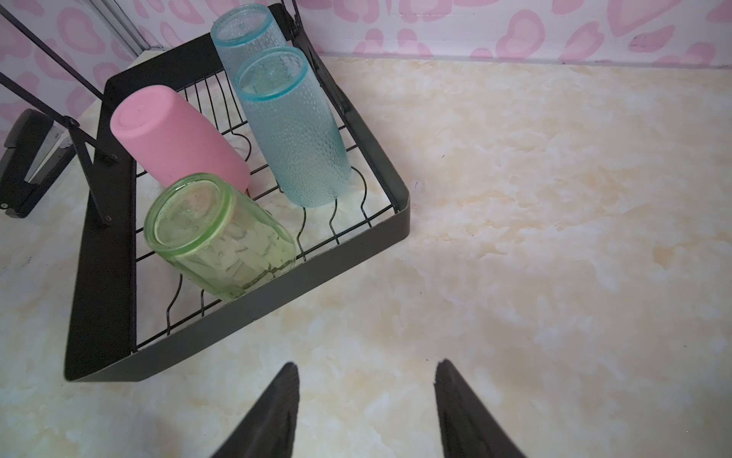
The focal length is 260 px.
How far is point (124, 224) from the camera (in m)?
0.29
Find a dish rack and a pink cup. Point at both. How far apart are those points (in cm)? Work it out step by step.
Dish rack: pixel (123, 344), depth ≈ 23.0 cm
Pink cup: pixel (161, 129), depth ≈ 21.2 cm
Offset in the image plane ≈ 18.1 cm
Depth offset = 23.0 - 21.2 = 1.8 cm
Straight-line distance = √(offset in the image plane² + depth offset²) = √(18.1² + 1.8²) = 18.2 cm
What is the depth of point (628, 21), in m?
0.31
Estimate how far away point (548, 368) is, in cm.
20.0
